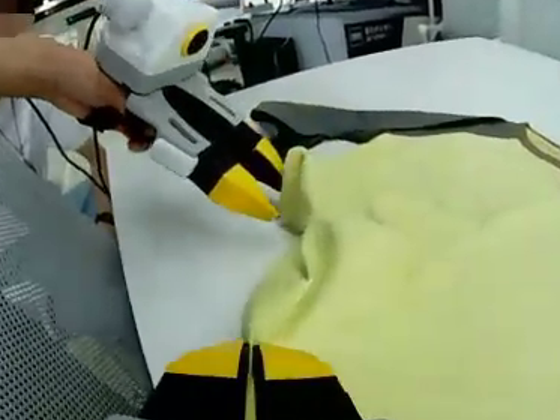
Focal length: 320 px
the depth at the spot at [296, 0]? Report lengths in centimeters. Roughly is fine. Tell me briefly.
About 247 cm.
the depth at the spot at [289, 272]? Report lengths in centimeters. Roughly is fine. Tell me briefly.
About 21 cm.
the depth at the spot at [443, 258]? Report lengths in centimeters. Roughly is fine. Tell me briefly.
About 20 cm.
the depth at the spot at [267, 270]? Report lengths in centimeters. Roughly is fine. Tell me briefly.
About 22 cm.
the depth at the spot at [185, 165]? Report lengths in centimeters. Roughly is fine. Tell me briefly.
About 21 cm.
the depth at the spot at [286, 98]? Report lengths in centimeters. Roughly is fine. Tell me briefly.
About 48 cm.
